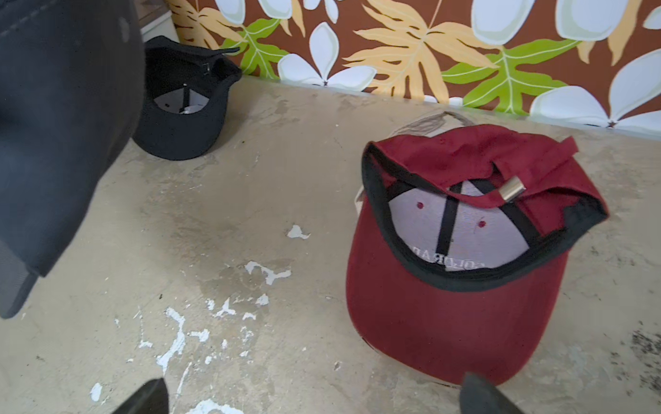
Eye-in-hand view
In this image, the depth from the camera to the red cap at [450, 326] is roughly 11.5 in.
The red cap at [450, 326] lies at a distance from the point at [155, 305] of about 13.2 in.
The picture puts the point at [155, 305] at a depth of 14.9 in.
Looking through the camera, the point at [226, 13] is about 26.8 in away.
